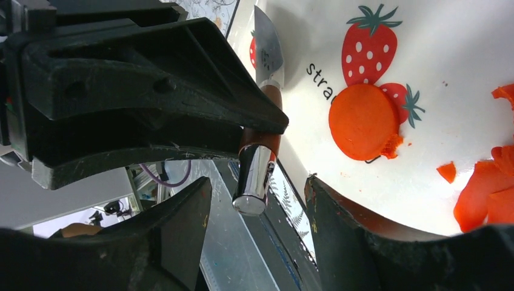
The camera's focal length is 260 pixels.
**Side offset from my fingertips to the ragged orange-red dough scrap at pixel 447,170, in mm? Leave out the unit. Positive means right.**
126

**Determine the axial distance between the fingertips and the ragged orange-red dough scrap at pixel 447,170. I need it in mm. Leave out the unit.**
18

